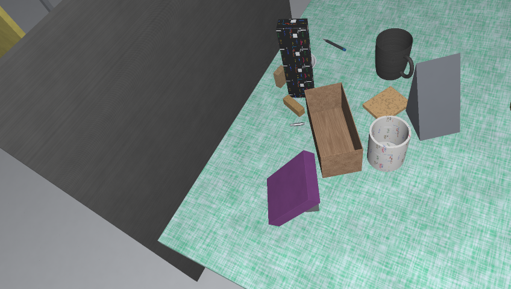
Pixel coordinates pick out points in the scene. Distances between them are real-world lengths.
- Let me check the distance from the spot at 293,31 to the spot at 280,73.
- around 198mm
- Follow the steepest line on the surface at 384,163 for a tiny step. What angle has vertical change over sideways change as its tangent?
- around 90 deg
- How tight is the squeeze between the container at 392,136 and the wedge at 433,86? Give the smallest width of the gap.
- around 49mm
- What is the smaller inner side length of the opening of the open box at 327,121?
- around 90mm
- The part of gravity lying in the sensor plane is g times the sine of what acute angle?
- around 35 deg
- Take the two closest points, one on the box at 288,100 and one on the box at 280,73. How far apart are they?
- around 51mm
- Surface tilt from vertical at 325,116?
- around 90 deg
